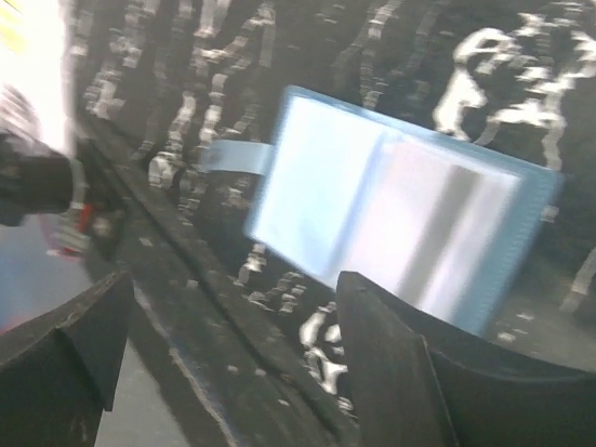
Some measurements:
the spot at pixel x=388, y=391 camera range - 4.0 in
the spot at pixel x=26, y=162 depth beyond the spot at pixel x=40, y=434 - 13.9 in
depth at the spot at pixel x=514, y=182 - 8.6 in
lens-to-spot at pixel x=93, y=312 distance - 4.1 in
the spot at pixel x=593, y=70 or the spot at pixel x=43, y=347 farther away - The spot at pixel x=593, y=70
